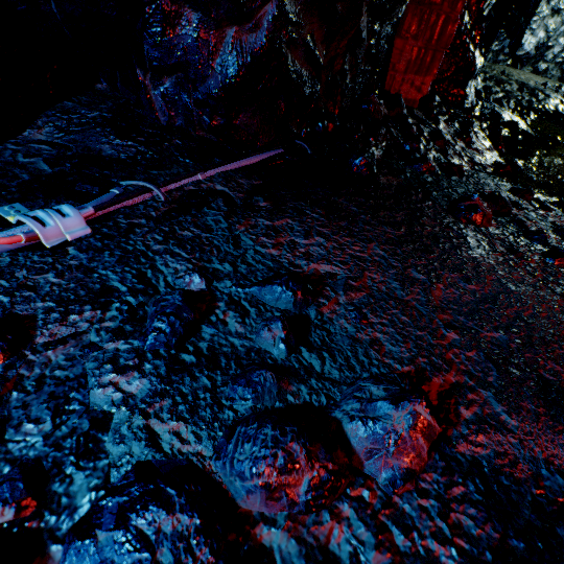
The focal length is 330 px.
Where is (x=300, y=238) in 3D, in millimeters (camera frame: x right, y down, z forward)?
(97, -228, 1745)

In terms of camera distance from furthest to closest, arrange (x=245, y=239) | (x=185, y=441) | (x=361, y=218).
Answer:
(x=361, y=218), (x=245, y=239), (x=185, y=441)

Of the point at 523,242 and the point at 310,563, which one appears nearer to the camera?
the point at 310,563

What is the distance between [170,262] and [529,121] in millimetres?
7776

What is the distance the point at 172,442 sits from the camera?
2.91 ft

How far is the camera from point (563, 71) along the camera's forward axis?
9.59m

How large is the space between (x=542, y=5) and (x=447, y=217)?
34.5ft

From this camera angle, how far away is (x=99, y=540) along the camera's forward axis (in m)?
0.70

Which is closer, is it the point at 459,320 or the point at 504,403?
the point at 504,403

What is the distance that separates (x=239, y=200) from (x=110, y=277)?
891 mm

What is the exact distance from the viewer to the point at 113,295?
124 cm

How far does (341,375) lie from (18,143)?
2.26 metres

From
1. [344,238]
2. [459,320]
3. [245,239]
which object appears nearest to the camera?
[459,320]

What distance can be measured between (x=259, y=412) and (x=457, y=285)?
1238 mm

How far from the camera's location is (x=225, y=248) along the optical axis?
62.1 inches

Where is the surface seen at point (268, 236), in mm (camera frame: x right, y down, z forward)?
(-65, -232, 1702)

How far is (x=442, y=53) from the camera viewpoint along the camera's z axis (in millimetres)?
3595

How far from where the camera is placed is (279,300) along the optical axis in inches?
52.3

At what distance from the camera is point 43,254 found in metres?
1.34

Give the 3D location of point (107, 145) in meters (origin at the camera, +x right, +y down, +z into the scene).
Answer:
(-1.09, -0.85, 2.11)

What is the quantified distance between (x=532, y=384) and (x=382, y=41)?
342 cm

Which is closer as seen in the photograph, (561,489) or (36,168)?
(561,489)

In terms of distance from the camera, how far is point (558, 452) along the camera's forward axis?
3.45 feet
